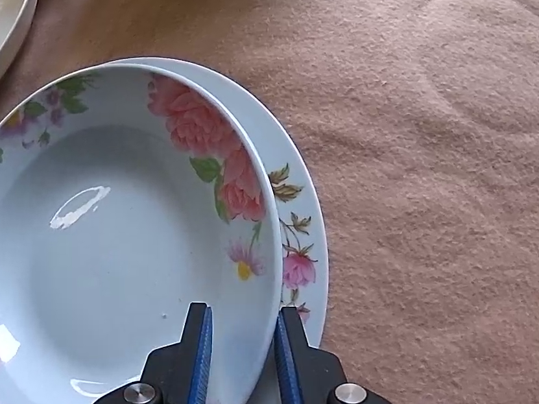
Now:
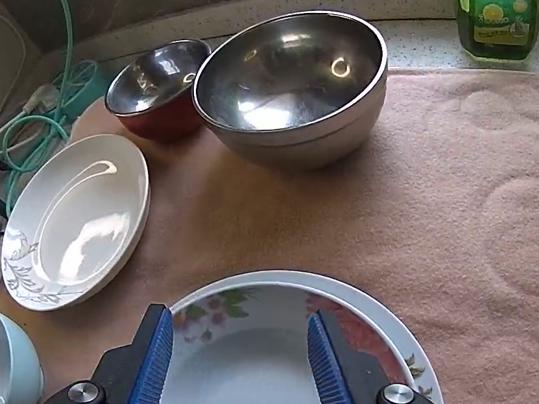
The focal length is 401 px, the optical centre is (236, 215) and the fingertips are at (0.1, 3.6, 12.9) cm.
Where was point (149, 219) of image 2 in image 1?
[32, 31]
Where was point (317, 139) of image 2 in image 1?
out of view
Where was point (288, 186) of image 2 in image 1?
out of view
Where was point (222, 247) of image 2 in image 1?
[94, 48]
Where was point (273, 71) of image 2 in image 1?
out of view
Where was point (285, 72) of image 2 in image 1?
out of view
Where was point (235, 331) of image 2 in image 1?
[74, 130]
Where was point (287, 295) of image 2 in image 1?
[129, 79]
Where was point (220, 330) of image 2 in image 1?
[58, 130]
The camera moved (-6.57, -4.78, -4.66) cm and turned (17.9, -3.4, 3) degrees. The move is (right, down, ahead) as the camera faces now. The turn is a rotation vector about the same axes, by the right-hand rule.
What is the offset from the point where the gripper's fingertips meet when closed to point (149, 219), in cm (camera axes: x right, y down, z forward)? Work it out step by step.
In image 1: (32, 31)
Lens distortion: too large to triangulate
Depth ~ 33.3 cm
Right of the camera = (x - centre x) * depth / focal length = (149 - 236) * 33.3 / 401 = -7.2 cm
Down from the camera = (y - centre y) * depth / focal length = (219 - 215) * 33.3 / 401 = 0.3 cm
From the fingertips = (right, down, depth) - fingertips = (-7.2, 0.3, 33.3) - (0.1, 3.6, 12.9) = (-7.3, -3.3, 20.4) cm
Between the fingers? no
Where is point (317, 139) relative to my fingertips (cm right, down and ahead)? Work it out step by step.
In image 1: out of view, so can't triangulate
Depth ~ 23.7 cm
Right of the camera ~ 4.9 cm
Down from the camera ~ -4.6 cm
From the fingertips = (right, down, depth) - fingertips = (4.9, -4.6, 23.7) - (0.1, 3.6, 12.9) = (4.8, -8.2, 10.8) cm
Between the fingers? no
